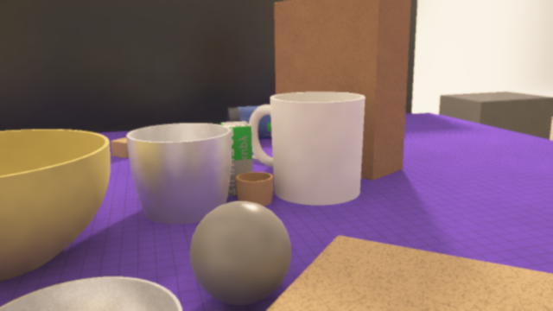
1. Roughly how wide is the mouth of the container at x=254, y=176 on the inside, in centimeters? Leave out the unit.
2.9
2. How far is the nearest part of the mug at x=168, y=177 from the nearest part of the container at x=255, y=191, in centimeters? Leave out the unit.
0.7
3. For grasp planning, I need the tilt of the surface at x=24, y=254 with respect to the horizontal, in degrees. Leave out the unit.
53
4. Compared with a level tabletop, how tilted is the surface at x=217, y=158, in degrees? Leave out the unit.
88
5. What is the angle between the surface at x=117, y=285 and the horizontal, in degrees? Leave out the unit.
85
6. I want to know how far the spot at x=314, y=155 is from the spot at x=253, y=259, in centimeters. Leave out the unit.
18.6
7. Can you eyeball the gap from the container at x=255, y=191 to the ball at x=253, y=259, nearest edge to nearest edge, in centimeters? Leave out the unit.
12.3
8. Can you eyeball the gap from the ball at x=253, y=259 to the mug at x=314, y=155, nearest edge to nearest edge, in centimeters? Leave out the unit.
13.5
